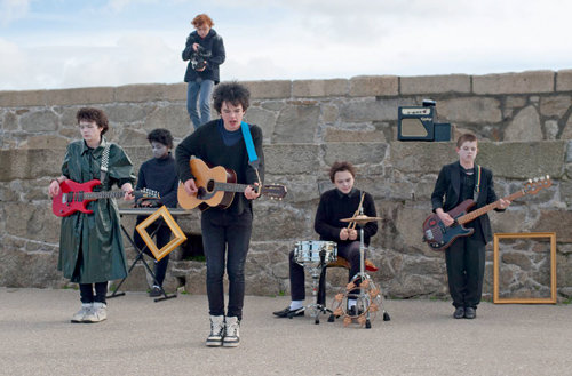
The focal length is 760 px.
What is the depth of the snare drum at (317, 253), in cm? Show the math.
Edges: (293, 253), (337, 252)
Actual size ≈ 32.9 cm
Size in the image = √((337 − 293)² + (253 − 252)²) = 44 px
Depth = focal length × actual size ÷ size in the image = 760 × 32.9 ÷ 44 = 568.3 cm
